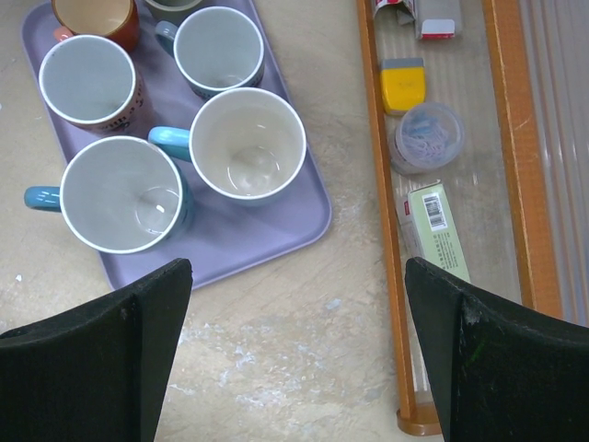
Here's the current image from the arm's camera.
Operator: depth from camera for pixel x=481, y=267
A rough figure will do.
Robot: The depth of pixel x=481, y=267 is 38 centimetres.
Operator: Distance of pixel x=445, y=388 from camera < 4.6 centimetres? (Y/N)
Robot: N
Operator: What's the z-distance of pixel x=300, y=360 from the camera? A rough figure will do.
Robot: From the lens, pixel x=300, y=360 is about 35 centimetres away.
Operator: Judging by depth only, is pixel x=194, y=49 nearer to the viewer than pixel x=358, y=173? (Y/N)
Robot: Y
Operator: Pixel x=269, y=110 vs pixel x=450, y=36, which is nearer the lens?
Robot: Of the two, pixel x=269, y=110 and pixel x=450, y=36, the one nearest the camera is pixel x=269, y=110.
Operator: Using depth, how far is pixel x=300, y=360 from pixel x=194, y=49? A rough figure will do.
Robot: Pixel x=194, y=49 lies at a distance from pixel x=300, y=360 of about 29 centimetres.
